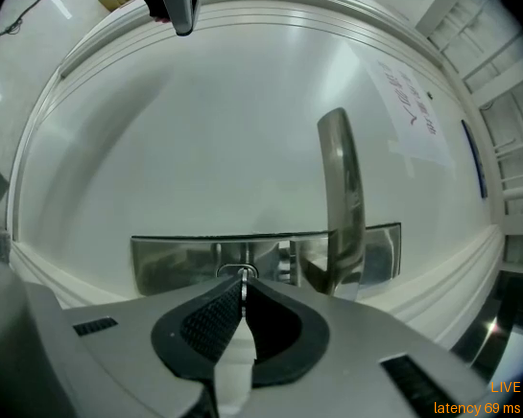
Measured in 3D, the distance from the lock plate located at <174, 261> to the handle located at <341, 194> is 157 millimeters.
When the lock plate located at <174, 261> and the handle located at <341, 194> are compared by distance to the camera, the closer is the handle.
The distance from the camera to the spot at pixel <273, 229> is 146 millimeters.
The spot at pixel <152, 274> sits 125 millimeters from the camera.
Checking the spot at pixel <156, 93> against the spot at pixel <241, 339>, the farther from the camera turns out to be the spot at pixel <156, 93>.
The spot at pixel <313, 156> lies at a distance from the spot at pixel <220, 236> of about 134 millimeters.
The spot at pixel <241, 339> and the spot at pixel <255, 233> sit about 105 millimeters from each other.
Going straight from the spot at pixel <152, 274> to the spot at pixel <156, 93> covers 254 millimeters.
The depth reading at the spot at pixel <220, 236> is 141 millimeters.
